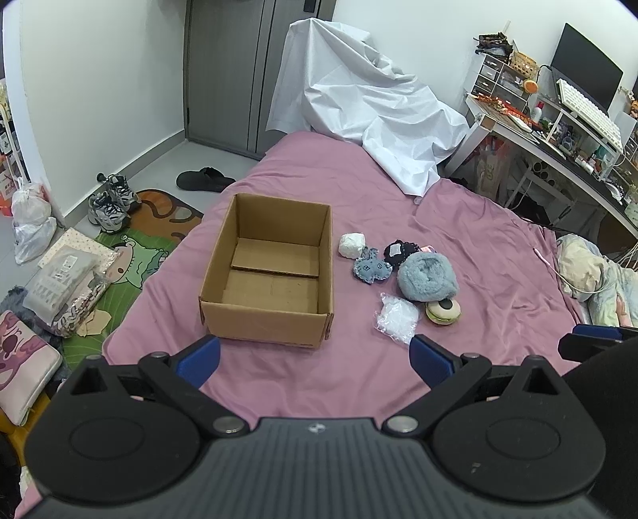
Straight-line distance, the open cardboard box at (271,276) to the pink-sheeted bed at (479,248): 46.0 cm.
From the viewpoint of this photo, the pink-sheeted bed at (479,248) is 59.7 cm away.
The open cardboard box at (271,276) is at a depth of 46.7 cm.
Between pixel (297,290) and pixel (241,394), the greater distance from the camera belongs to pixel (297,290).
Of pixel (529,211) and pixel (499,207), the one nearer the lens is pixel (499,207).
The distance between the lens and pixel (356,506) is 3.7 cm.
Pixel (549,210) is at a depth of 107.8 cm.
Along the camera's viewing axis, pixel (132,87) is 101.2 cm out.
